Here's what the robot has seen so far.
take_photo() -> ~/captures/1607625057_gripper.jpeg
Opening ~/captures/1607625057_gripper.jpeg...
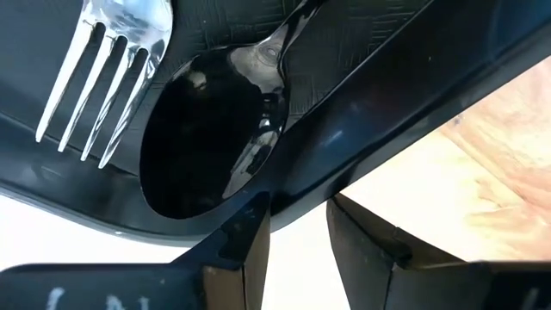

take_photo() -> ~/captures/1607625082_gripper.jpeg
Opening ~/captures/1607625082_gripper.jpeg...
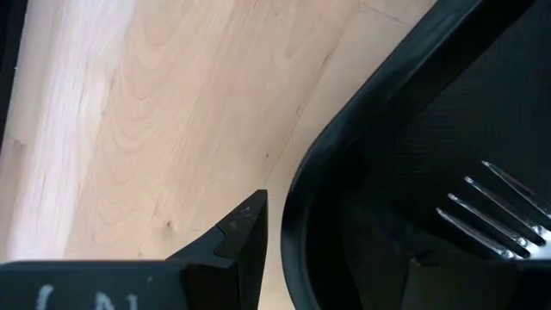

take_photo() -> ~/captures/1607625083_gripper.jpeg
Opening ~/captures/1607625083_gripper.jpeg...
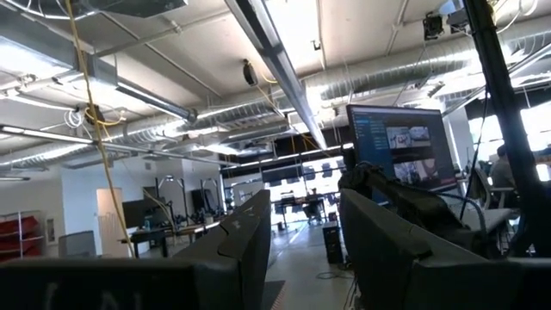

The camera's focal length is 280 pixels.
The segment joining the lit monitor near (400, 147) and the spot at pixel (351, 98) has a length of 3151 mm.
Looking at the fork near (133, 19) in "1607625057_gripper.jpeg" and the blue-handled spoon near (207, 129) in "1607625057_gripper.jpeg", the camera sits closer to the fork.
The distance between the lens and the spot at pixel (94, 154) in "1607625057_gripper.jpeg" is 122 mm.
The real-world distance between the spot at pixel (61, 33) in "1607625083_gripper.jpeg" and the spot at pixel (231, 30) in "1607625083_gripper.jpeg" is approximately 1665 mm.
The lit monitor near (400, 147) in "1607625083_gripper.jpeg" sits 1141 mm from the camera.
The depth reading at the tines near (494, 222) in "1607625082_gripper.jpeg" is 98 mm.
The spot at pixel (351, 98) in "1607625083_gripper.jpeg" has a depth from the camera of 4122 mm.
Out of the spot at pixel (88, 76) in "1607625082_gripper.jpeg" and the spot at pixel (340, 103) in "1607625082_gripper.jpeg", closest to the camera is the spot at pixel (340, 103) in "1607625082_gripper.jpeg".
